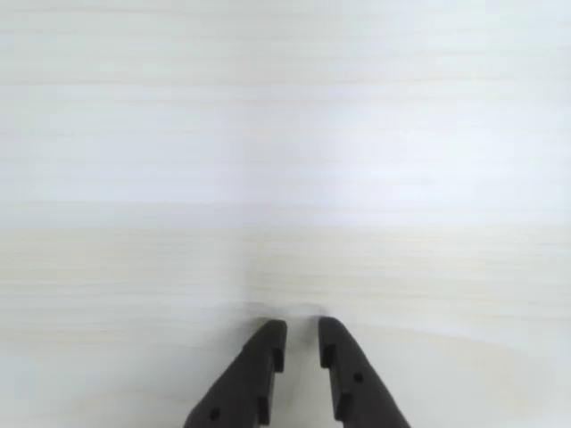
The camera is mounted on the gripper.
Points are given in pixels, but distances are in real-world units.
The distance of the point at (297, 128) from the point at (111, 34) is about 82 mm.
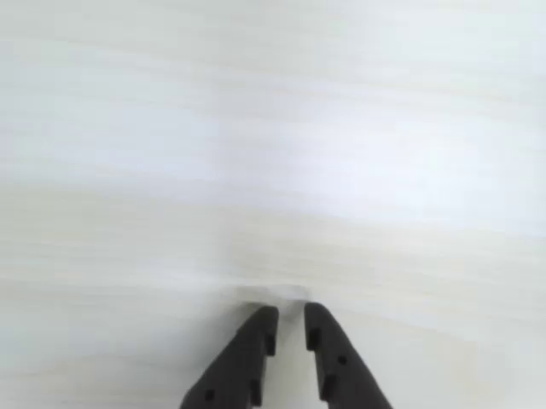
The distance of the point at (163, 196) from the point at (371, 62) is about 99 mm.
